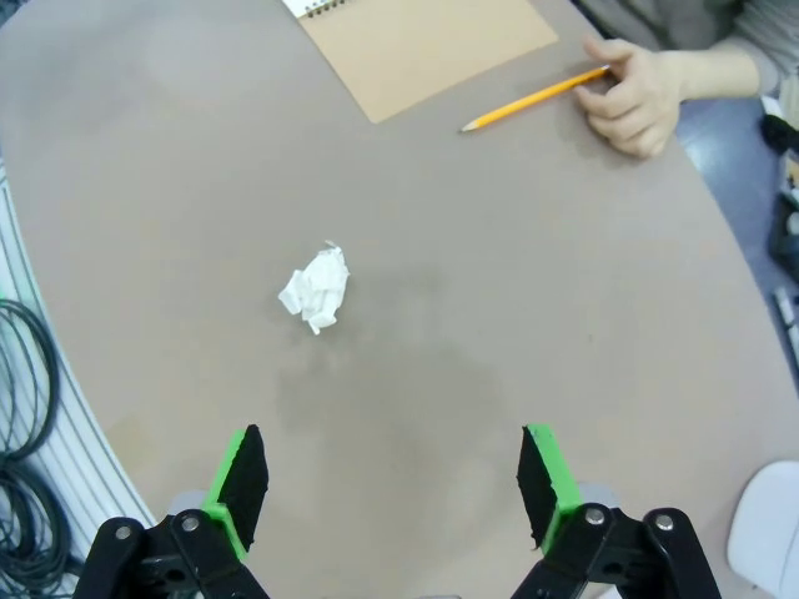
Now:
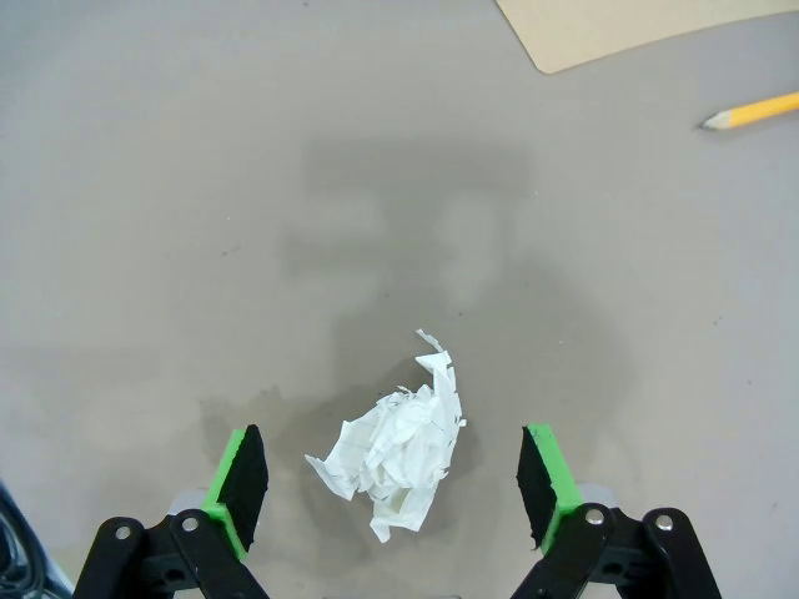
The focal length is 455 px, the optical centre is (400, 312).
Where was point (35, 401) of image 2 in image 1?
[120, 314]
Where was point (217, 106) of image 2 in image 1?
[231, 155]
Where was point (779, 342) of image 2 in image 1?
[535, 230]
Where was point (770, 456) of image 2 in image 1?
[557, 300]
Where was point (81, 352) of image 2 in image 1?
[157, 277]
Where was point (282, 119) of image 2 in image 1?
[261, 159]
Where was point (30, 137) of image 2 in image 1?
[125, 173]
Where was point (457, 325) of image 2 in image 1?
[343, 236]
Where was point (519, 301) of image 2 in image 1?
[370, 222]
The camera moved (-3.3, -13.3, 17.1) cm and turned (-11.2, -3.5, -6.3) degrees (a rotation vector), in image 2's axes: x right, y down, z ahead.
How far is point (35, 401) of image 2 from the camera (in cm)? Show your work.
Same point in image 1: (120, 314)
Lens distortion: too large to triangulate
Estimated depth ≈ 16.8 cm
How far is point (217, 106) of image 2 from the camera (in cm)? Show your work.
Same point in image 1: (231, 155)
Lens distortion: too large to triangulate
Estimated depth ≈ 14.8 cm
